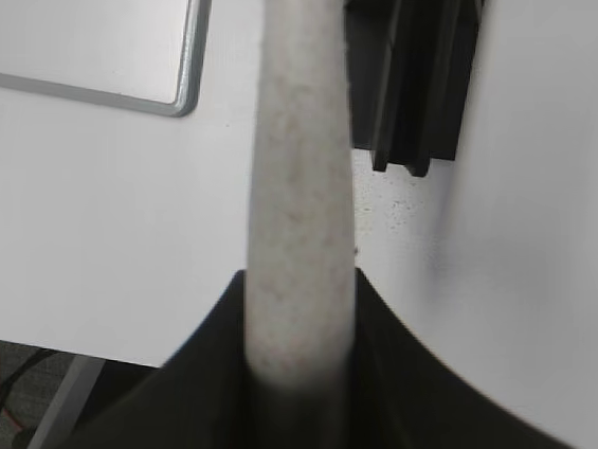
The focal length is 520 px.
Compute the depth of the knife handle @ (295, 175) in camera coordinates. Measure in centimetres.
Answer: It's about 8.1 centimetres away.
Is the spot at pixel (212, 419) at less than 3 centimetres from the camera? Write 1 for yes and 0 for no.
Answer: 0
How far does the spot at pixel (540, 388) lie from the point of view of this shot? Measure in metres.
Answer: 0.325 metres from the camera.
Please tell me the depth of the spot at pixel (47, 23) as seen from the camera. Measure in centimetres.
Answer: Somewhere near 30.8 centimetres.
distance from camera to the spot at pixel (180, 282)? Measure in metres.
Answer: That's 0.339 metres.
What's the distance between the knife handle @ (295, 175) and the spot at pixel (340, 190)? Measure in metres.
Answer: Roughly 0.008 metres.
